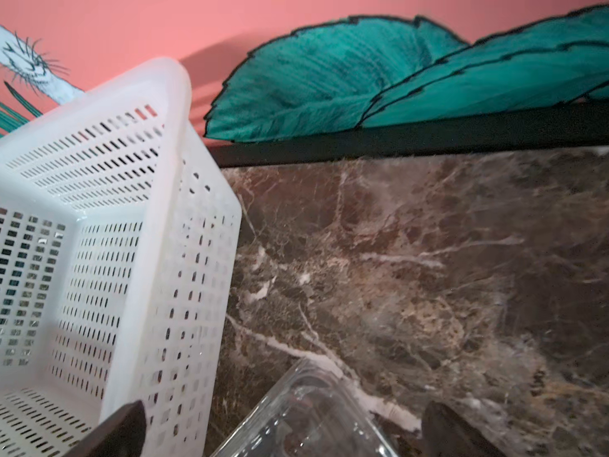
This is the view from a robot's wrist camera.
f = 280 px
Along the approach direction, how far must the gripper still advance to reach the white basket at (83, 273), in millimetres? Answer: about 228 millimetres
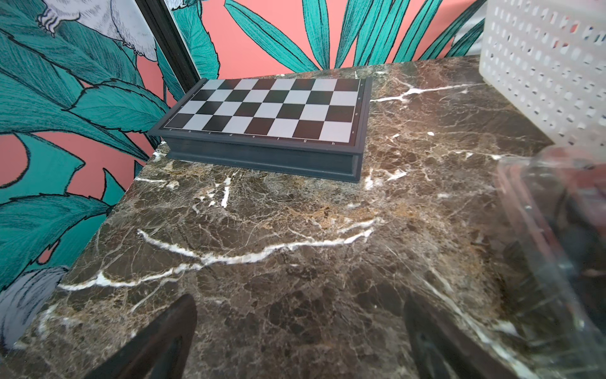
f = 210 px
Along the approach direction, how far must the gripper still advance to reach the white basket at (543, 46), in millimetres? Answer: about 154 millimetres
